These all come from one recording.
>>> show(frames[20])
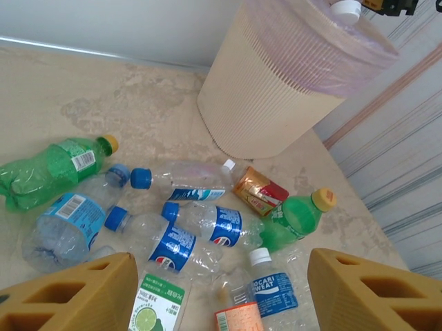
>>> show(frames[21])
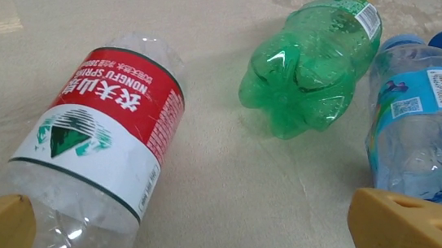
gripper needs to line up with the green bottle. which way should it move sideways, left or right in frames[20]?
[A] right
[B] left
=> A
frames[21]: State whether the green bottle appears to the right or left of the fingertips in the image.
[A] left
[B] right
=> B
